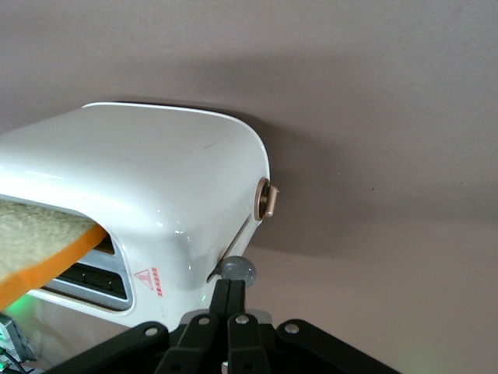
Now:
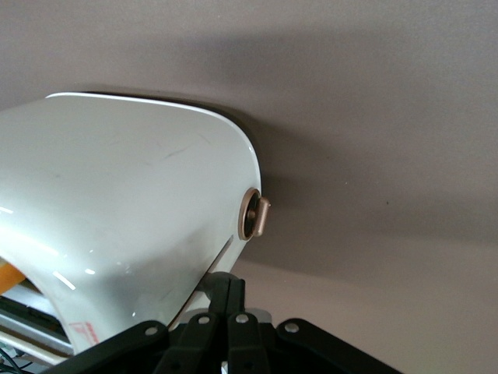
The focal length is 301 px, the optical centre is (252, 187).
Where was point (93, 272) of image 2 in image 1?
[163, 228]
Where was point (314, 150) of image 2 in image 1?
[313, 147]
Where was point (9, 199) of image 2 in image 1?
[97, 178]
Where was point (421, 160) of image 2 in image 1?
[398, 153]
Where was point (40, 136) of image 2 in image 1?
[101, 136]
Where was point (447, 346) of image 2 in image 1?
[427, 311]
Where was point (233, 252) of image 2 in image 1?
[250, 228]
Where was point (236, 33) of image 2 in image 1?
[249, 54]
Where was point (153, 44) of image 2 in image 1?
[180, 62]
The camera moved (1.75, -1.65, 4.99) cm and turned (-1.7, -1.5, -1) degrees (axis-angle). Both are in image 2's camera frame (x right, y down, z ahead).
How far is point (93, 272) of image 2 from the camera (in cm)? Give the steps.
Same point in image 1: (163, 228)
Lens distortion: small
With the camera's turn undone = (163, 228) rotated by (1.7, 1.5, 1) degrees = (171, 217)
Parallax in x = 171 - 93 = 78 px
Pixels from centre = 171 - 252 = -81 px
Depth = (focal length · move right - pixels from centre · move ahead) / parallax = (301 · 1.75 - (-81) · 4.99) / 78 = (526.75 - (-404.19)) / 78 = 930.94 / 78 = 11.9 cm
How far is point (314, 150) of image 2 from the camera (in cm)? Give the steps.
Same point in image 1: (313, 147)
Lens distortion: small
With the camera's turn undone = (313, 147) rotated by (1.7, 1.5, 1) degrees = (322, 139)
Parallax in y = 139 - 150 = -11 px
Pixels from centre = 139 - 187 = -48 px
Depth = (focal length · move down - pixels from centre · move ahead) / parallax = (301 · (-1.65) - (-48) · 4.99) / (-11) = (-496.65 - (-239.52)) / (-11) = -257.13 / (-11) = 23.4 cm
